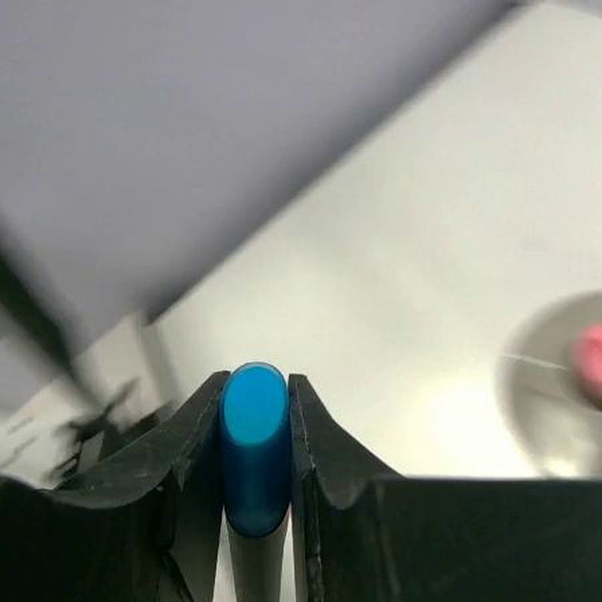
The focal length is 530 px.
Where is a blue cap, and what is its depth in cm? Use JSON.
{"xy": [254, 409], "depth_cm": 11.3}
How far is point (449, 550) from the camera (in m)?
0.032
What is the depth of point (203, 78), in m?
0.648
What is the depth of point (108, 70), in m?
0.600
